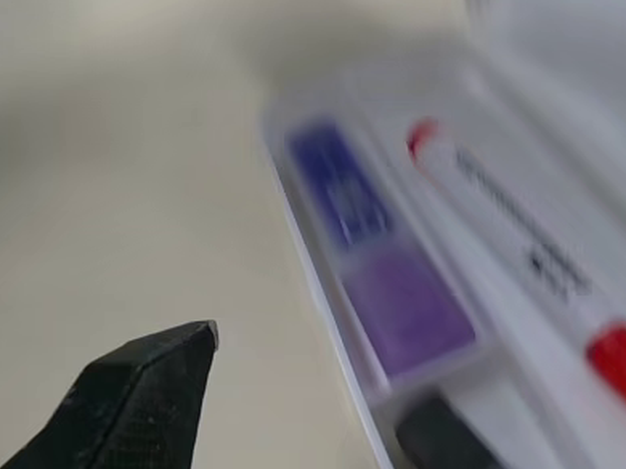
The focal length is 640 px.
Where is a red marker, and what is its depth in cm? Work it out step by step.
Position in the image: (567, 294)
Opposite edges: (541, 306), (580, 271)
Apparent size = sqrt((580 - 541)^2 + (306 - 271)^2) = 52 px
True size ≈ 1.5 cm
Depth = focal length * true size / apparent size = 640 * 1.5 / 52 = 18.5 cm
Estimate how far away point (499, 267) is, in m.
0.186
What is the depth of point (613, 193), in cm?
18.5
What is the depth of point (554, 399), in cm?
15.9
